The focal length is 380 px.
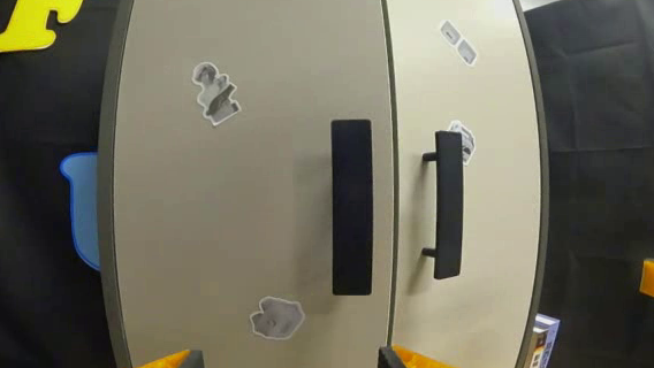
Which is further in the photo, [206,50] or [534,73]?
[534,73]

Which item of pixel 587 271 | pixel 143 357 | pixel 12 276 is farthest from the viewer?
pixel 587 271

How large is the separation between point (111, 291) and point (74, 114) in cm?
59.6

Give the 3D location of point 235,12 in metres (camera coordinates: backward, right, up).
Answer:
(-0.321, -0.087, 0.195)

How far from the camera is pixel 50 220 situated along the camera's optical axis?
650 millimetres

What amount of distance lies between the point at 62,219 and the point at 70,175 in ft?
0.376

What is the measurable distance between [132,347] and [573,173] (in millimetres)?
1423

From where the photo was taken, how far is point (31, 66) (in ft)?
2.042

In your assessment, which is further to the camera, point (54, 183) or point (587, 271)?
point (587, 271)

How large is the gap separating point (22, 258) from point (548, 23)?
78.51 inches

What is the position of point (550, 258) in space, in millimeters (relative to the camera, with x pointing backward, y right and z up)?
(-1188, 855, -315)

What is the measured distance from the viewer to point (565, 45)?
3.807 feet

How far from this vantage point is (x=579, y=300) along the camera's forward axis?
3.420ft

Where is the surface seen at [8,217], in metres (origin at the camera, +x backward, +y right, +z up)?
(-0.597, -0.710, -0.090)

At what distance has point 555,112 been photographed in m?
1.230

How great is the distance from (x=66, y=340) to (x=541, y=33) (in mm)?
2014

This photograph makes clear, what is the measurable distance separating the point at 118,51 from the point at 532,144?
0.510 metres

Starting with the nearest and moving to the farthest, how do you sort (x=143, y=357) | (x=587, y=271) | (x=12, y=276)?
(x=143, y=357) < (x=12, y=276) < (x=587, y=271)

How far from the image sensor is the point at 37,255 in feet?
2.059

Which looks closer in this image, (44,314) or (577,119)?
(44,314)

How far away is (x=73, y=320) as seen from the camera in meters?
0.653

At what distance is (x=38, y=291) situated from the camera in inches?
24.42

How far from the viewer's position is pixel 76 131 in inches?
26.87
